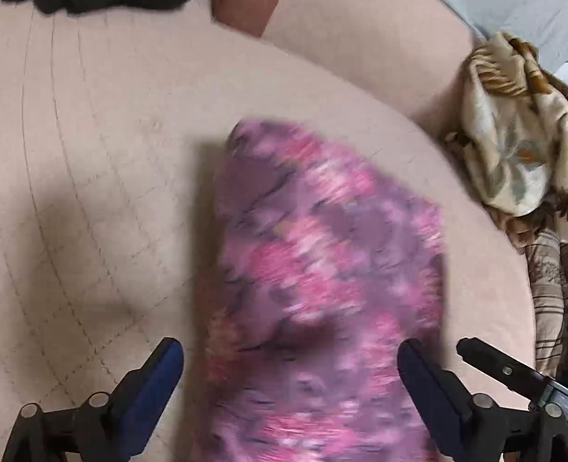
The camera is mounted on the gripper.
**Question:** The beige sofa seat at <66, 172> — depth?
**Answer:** 16.2 cm.

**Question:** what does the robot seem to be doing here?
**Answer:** It seems to be reaching to grab the item between its fingers.

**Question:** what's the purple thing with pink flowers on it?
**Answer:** It looks like a piece of floral fabric, maybe a cushion or folded cloth.

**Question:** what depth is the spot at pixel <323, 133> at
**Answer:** 29.8 cm.

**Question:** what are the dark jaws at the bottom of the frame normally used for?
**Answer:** gripping and picking things up

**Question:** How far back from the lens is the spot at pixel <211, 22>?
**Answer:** 30.7 cm.

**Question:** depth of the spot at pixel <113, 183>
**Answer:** 17.8 cm.

